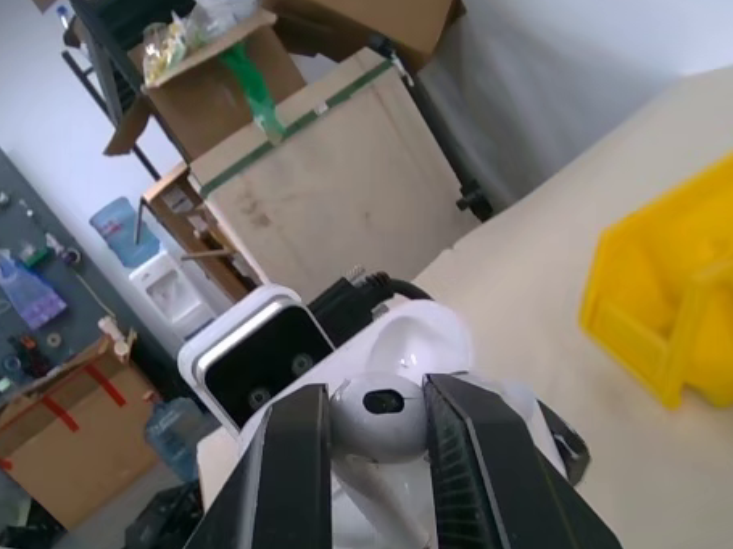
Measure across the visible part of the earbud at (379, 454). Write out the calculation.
Real span ≈ 3.0 cm
Edge pixels: (377, 373), (381, 534)
Span in the image = √((381 - 377)² + (534 - 373)²) = 161 px
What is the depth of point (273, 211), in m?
1.037
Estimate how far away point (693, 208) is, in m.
0.408
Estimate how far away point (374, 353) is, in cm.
11.8
